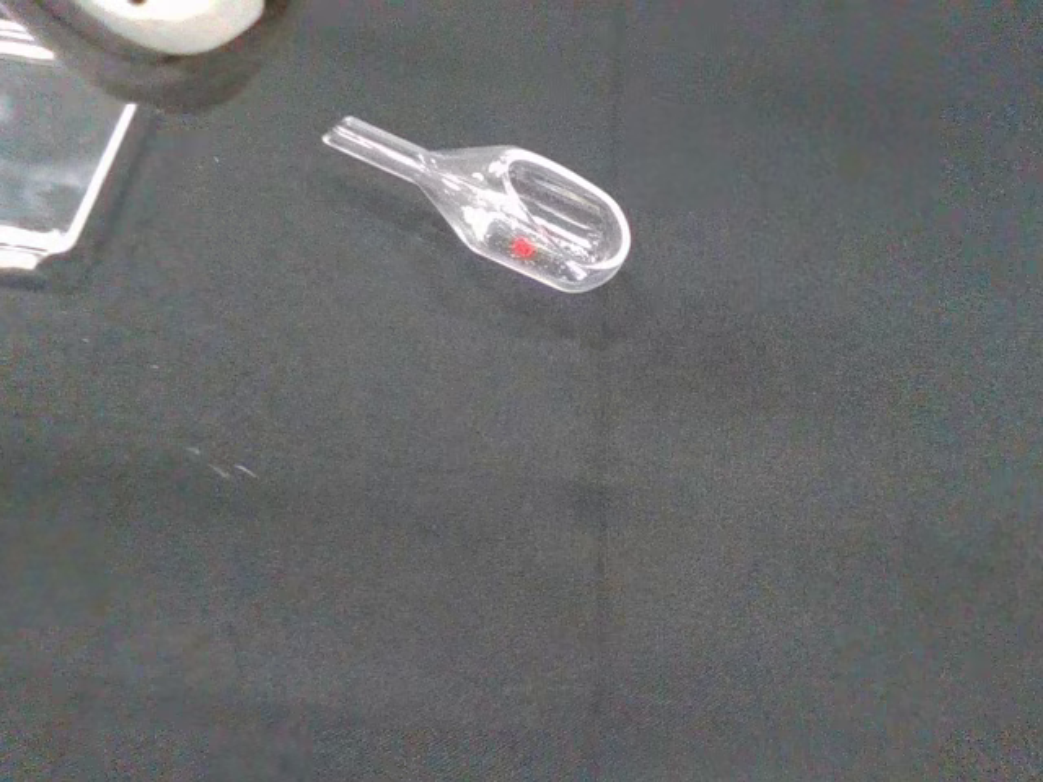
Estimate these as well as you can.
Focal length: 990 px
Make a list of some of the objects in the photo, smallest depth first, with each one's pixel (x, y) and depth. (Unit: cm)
clear plastic tray: [61, 139]; 32.1 cm
clear plastic scoop: [525, 212]; 32.2 cm

